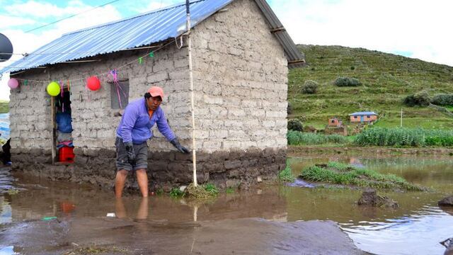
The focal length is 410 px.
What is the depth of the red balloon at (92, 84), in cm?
832.0
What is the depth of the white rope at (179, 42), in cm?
700.0
